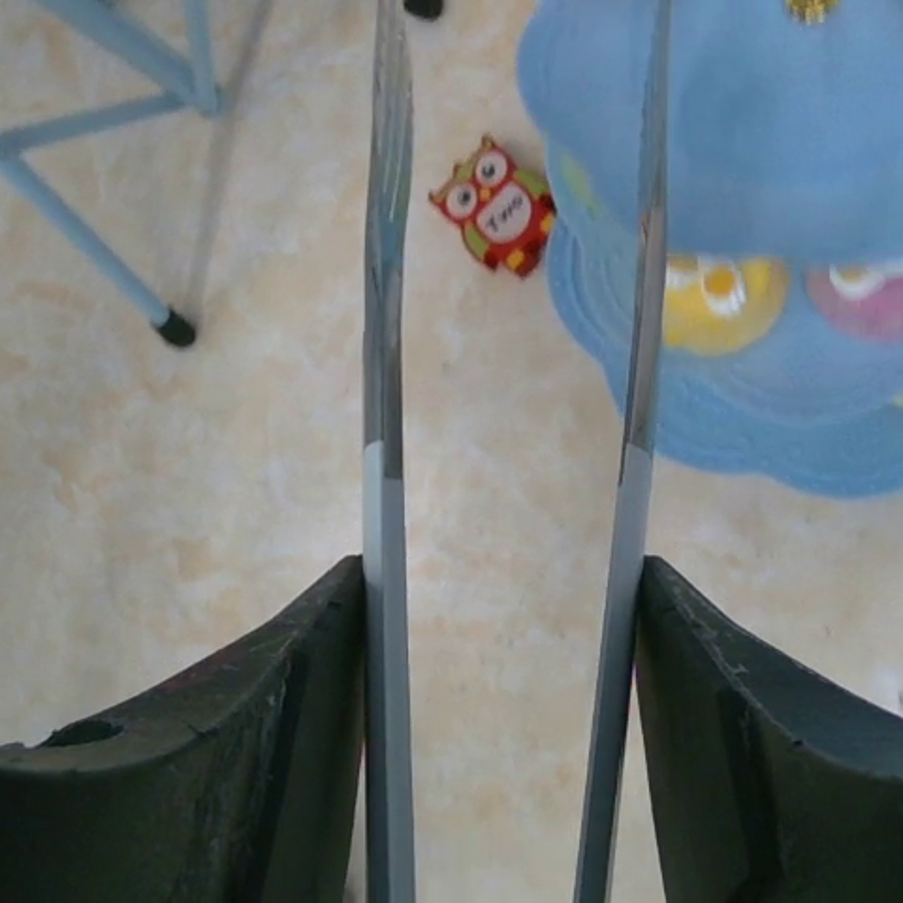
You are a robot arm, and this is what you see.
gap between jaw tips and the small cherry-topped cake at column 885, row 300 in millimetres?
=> Close to 188 millimetres.
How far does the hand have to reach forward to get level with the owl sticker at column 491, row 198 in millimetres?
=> That'd be 306 millimetres.
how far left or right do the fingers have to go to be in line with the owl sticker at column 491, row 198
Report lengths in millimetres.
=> Estimate: 15 millimetres left.
